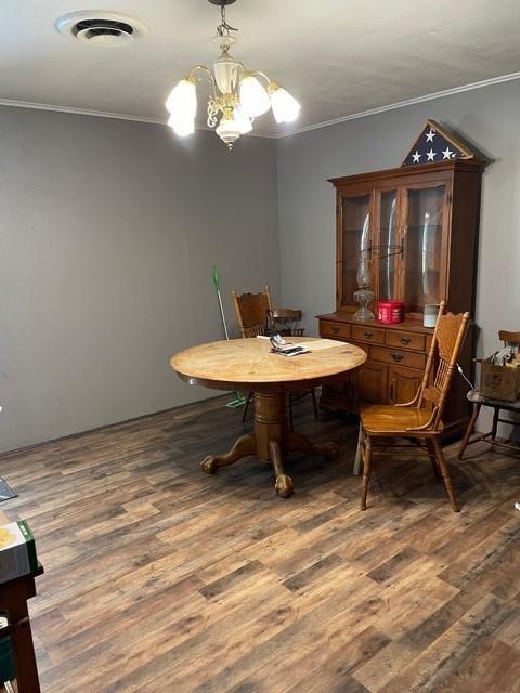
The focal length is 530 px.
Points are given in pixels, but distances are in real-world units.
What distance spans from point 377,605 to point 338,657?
0.32 m

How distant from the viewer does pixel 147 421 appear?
169 inches

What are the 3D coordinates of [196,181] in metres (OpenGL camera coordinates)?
(-0.54, 1.40, -4.44)

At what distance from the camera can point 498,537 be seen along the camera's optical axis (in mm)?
2516

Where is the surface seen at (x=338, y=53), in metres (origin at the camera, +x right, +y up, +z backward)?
(0.40, 1.51, -2.71)

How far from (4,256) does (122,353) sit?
1129mm

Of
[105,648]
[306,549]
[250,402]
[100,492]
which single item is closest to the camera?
[105,648]

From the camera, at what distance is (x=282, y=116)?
2.35m

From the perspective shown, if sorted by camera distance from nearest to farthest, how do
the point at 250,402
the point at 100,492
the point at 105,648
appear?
the point at 105,648 → the point at 100,492 → the point at 250,402

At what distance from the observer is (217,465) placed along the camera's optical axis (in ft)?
10.8

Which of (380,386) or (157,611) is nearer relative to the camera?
(157,611)

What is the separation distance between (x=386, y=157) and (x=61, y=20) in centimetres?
259

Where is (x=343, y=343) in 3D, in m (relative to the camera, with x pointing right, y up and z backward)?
(0.55, 0.02, -3.47)

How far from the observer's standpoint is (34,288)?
3717mm

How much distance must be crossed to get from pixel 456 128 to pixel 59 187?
2783 millimetres

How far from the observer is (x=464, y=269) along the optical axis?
3512mm

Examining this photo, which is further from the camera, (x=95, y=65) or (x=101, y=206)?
(x=101, y=206)

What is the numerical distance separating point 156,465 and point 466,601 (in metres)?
2.05

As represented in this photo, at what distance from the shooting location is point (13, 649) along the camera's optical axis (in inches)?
41.1

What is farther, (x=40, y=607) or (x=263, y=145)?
(x=263, y=145)

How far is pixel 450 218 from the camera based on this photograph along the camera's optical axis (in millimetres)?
3340

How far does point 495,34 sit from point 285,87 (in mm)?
1254

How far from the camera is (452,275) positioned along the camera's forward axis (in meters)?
3.43
